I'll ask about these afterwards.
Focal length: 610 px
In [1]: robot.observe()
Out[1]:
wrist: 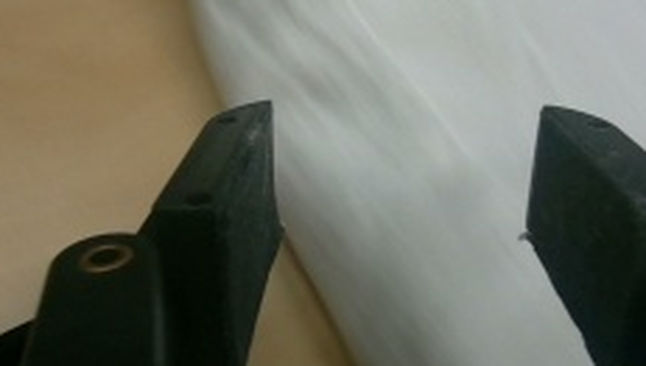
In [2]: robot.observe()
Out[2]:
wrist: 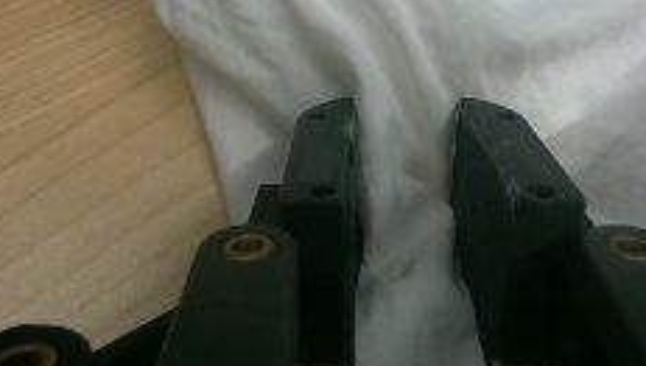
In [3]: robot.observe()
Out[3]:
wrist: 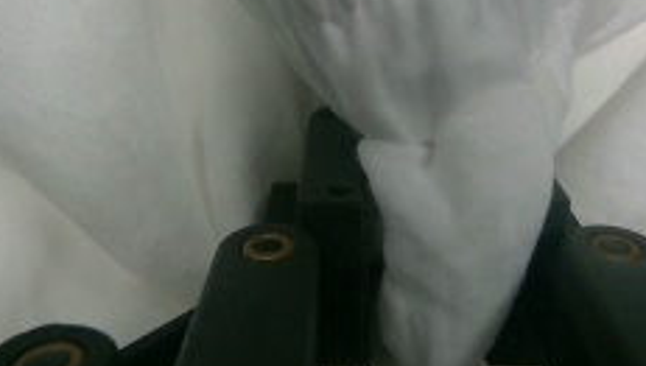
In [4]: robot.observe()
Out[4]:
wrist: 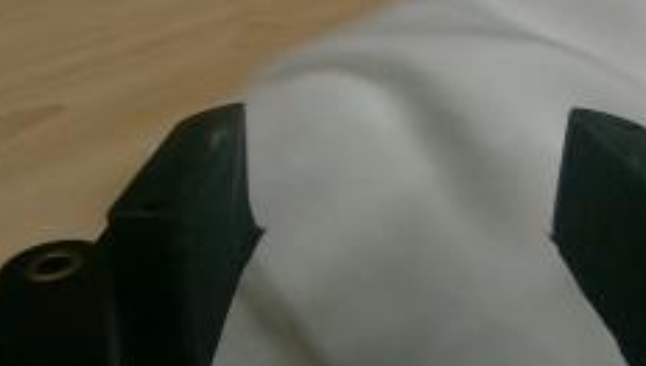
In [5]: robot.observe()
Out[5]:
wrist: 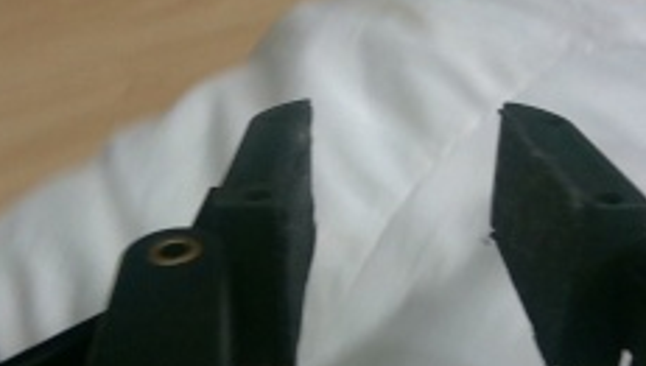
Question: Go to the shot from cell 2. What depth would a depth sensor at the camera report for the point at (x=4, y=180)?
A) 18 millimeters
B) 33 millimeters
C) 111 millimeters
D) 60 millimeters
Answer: C

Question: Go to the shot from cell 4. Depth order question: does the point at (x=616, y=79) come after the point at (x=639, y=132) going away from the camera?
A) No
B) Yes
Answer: B

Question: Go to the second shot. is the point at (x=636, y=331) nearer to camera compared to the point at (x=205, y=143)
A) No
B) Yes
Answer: B

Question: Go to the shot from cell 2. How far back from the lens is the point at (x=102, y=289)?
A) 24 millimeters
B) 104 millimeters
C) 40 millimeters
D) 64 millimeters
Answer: B

